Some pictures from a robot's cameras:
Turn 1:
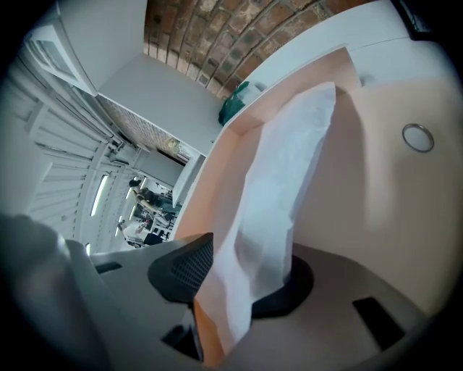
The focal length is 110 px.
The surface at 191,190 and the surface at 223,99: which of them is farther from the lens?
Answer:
Between the surface at 191,190 and the surface at 223,99, the object deeper in the scene is the surface at 223,99.
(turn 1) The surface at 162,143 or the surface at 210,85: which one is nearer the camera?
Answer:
Comparing the surface at 162,143 and the surface at 210,85, the smaller distance from the camera belongs to the surface at 210,85.
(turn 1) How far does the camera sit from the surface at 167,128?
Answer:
The depth of the surface at 167,128 is 29.2 centimetres.
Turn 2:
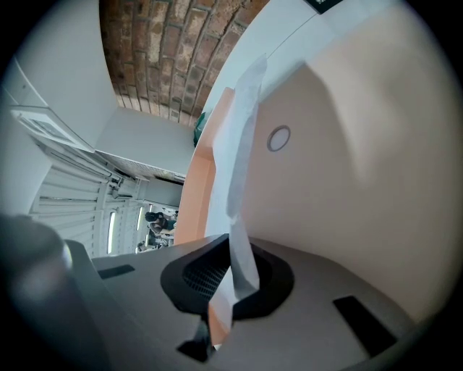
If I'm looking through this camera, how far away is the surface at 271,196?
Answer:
The surface at 271,196 lies at roughly 8.8 centimetres from the camera.
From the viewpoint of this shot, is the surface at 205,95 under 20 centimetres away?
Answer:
nope
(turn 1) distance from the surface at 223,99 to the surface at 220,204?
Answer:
The direct distance between the surface at 223,99 and the surface at 220,204 works out to 51.8 centimetres.
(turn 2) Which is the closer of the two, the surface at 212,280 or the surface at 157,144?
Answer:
Comparing how far the surface at 212,280 and the surface at 157,144 are from the camera, the nearer is the surface at 212,280.
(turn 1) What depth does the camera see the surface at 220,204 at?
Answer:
From the lens, the surface at 220,204 is about 15.2 centimetres away.
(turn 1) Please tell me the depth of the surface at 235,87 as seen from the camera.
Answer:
The picture puts the surface at 235,87 at a depth of 36.4 centimetres.
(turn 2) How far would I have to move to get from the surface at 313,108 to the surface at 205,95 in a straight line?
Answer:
A straight line from the surface at 313,108 to the surface at 205,95 would be 46.7 centimetres long.
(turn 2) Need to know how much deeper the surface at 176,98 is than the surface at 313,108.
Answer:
Seen from the camera, the surface at 176,98 lies further off than the surface at 313,108 by about 32.0 centimetres.
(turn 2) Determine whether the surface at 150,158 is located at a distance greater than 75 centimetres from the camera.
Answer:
nope
